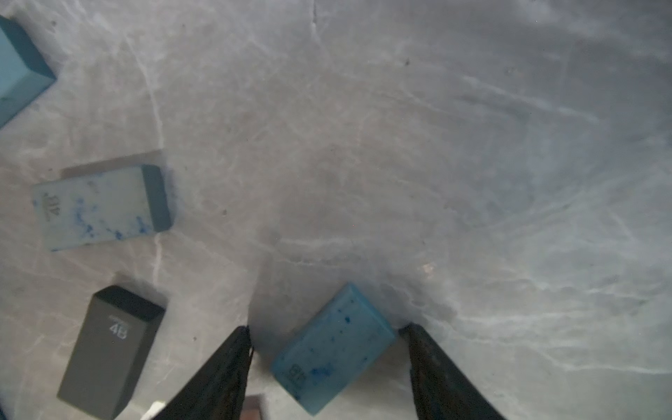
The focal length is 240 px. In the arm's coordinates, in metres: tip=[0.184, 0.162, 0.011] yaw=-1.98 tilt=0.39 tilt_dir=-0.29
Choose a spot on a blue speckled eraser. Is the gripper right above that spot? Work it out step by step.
Blue speckled eraser: at (334, 348)
Where the gripper would land: (329, 339)
Offset right in the image ≈ 0.002 m
Offset up in the image ≈ 0.000 m
Image right, in the arm's axes = (cos(yaw), sin(yaw)) = (cos(-1.98), sin(-1.98)) = (-0.398, -0.917)
Image up, in the arm's axes = (-sin(yaw), cos(yaw)) = (0.917, -0.398)
Move = offset right · image right + offset up · image up = 0.002 · (-0.398, -0.917) + 0.000 · (0.917, -0.398) = (-0.001, -0.002) m
Target = tip + move = (0.184, 0.162) + (-0.001, -0.002) = (0.183, 0.160) m
Length of the move = √((-0.001)² + (-0.002)²) = 0.002 m
Lined up (within 0.02 m)? 0.002 < 0.02, so yes
